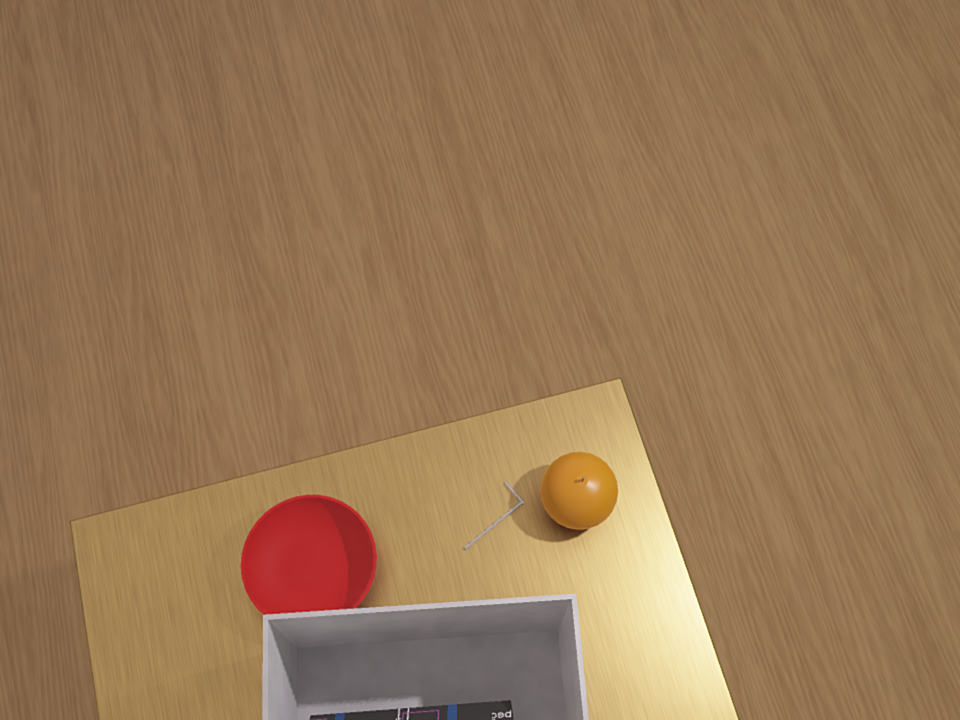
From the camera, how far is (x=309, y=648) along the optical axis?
43.21 inches

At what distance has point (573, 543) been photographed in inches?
44.89

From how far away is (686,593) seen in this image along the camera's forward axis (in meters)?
1.122

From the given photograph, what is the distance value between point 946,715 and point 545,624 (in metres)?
1.220

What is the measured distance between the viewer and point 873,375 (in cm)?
220.1

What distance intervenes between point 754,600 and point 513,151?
3.349 feet

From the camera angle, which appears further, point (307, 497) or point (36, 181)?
point (36, 181)

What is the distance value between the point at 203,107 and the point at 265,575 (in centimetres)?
154.9

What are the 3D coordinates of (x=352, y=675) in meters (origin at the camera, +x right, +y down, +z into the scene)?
(-0.121, 0.300, 1.088)

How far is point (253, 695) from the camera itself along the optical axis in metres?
1.084

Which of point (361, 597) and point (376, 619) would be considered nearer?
point (376, 619)

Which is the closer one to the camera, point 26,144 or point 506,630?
point 506,630

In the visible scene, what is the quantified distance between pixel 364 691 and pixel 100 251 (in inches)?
58.00

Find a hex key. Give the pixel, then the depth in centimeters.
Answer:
(500, 519), 114.5 centimeters

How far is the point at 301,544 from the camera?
1134 millimetres

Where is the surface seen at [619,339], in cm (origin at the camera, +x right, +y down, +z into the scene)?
(27.2, -4.0, 222.6)

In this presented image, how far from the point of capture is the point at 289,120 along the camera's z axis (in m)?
2.411

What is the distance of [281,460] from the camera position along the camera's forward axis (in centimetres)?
213.1
